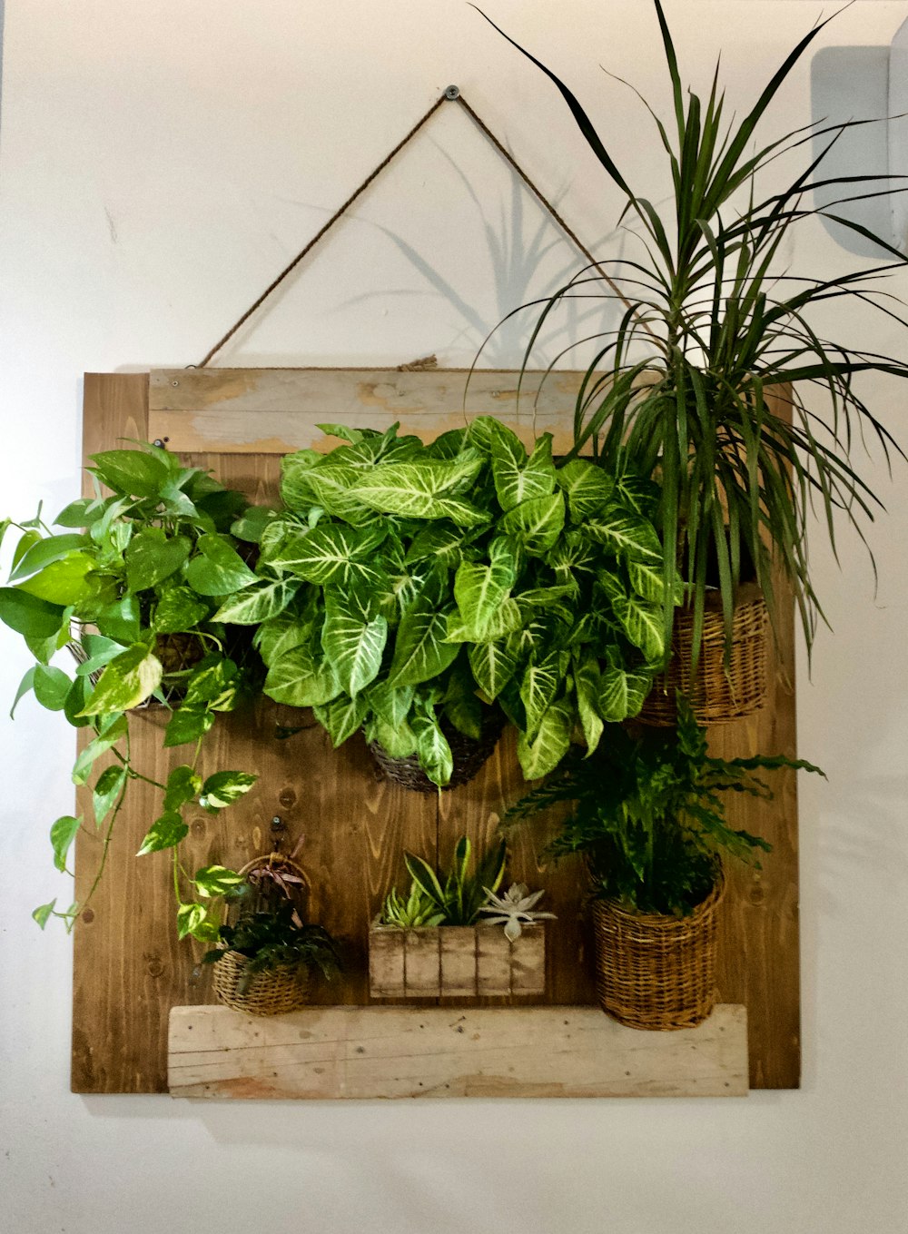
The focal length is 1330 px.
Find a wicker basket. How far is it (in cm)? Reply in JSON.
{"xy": [656, 964], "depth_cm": 155.9}
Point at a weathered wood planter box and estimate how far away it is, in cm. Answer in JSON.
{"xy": [456, 962], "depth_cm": 158.8}
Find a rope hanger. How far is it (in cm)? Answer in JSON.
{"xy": [375, 174], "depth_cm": 173.8}
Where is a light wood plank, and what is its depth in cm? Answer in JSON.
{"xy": [450, 1054], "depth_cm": 165.8}
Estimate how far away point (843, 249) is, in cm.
177.1
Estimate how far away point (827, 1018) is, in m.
1.712
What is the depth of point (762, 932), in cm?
169.4
